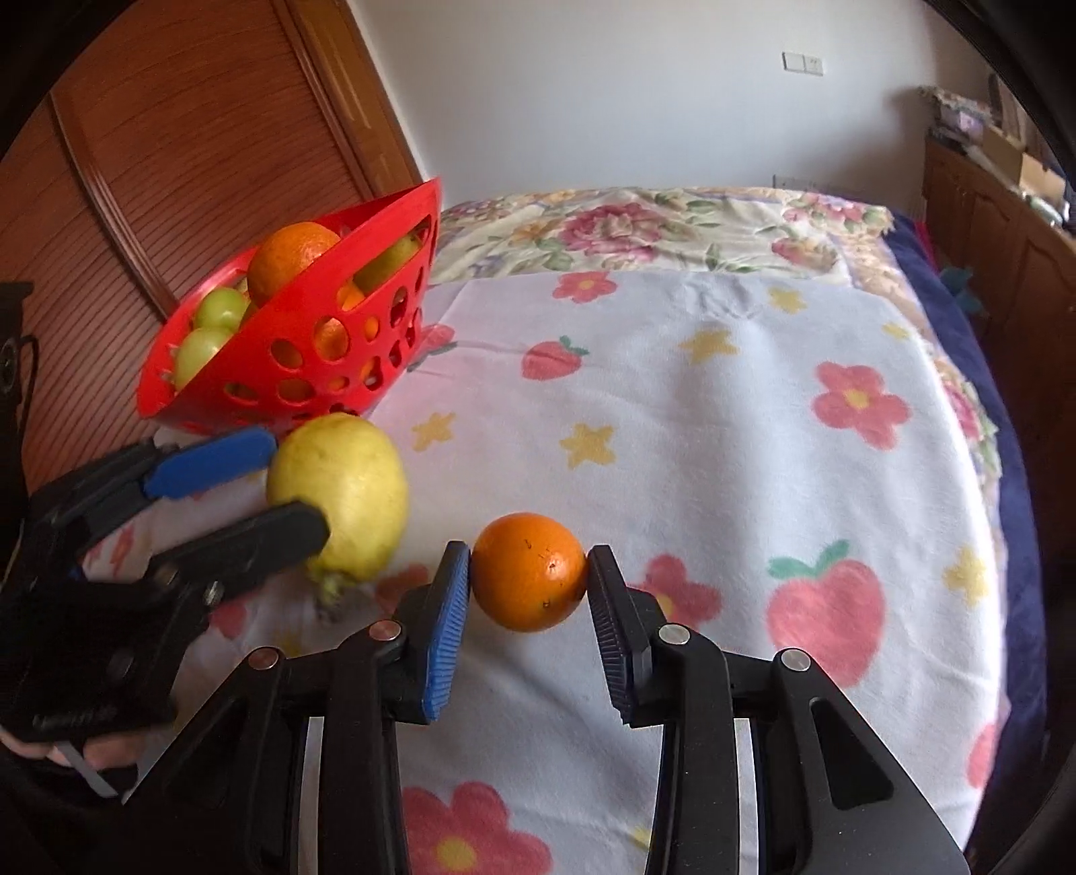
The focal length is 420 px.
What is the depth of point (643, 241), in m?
0.81
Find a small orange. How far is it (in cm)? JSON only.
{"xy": [528, 571], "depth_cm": 10.4}
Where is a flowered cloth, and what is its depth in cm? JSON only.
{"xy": [707, 418], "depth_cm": 16.4}
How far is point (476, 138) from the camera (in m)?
1.63
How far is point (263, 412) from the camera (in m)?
0.16
